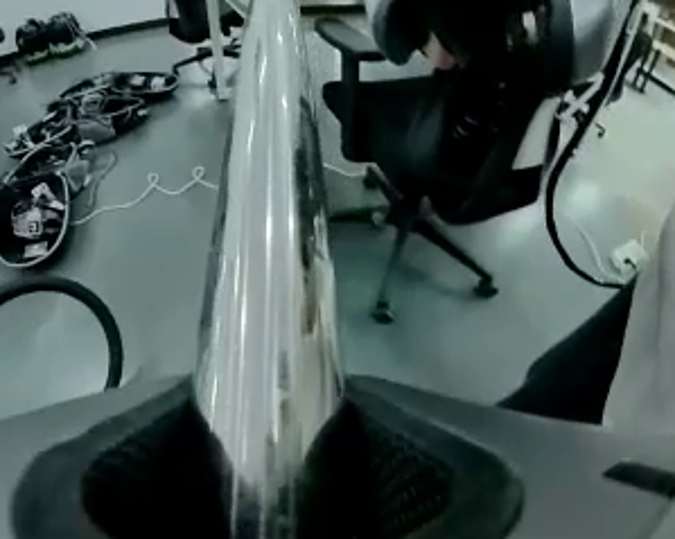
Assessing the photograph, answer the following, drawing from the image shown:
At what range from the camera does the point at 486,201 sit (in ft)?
2.431

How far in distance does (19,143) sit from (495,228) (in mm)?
2332

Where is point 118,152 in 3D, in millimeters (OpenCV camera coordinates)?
(-1087, -571, 1416)

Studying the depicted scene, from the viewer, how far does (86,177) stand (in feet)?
4.127

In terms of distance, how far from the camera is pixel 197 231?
1.199 m

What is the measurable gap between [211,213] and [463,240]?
3.261ft

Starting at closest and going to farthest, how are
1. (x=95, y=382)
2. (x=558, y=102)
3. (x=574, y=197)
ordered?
1. (x=558, y=102)
2. (x=95, y=382)
3. (x=574, y=197)

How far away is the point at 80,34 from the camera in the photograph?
7.102 feet

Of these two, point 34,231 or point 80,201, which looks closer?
point 34,231

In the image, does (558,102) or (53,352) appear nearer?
(558,102)

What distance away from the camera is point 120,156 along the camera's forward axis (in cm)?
139.4

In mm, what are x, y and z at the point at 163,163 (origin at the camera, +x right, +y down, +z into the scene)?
(-802, -485, 1402)

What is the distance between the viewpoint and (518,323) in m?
1.149

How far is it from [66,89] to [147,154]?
132.3 cm

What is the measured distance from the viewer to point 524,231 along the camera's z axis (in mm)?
1423

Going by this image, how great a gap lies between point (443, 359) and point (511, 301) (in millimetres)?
363

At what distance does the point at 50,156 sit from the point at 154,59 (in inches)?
56.65

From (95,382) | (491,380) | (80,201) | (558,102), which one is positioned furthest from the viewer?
(80,201)

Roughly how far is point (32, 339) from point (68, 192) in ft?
2.169

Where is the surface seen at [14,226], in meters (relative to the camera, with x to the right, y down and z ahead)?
(-1.161, -0.112, 0.901)

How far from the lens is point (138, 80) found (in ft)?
5.344

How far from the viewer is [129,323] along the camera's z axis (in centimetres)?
95.0

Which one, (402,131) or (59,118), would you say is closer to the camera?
(402,131)
